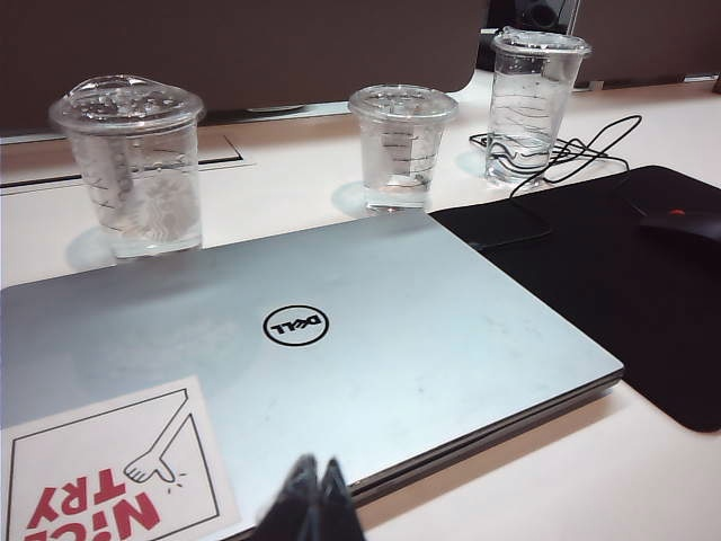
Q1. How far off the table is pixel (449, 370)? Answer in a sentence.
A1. It's 1.8 cm up.

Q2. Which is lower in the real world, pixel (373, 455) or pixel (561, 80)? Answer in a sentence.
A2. Pixel (373, 455) is lower.

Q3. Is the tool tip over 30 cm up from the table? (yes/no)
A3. no

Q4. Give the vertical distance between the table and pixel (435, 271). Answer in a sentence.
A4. It's 1.9 cm up.

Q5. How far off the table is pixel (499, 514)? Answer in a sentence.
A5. It's 0.0 cm up.

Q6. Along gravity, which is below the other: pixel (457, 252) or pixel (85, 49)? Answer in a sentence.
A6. Pixel (457, 252) is lower.

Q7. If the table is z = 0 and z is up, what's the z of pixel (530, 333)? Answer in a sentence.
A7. It's 1.9 cm up.

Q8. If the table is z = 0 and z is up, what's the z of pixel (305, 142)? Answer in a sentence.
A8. It's 0.0 cm up.

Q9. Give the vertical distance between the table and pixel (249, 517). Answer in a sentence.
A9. It's 1.7 cm up.

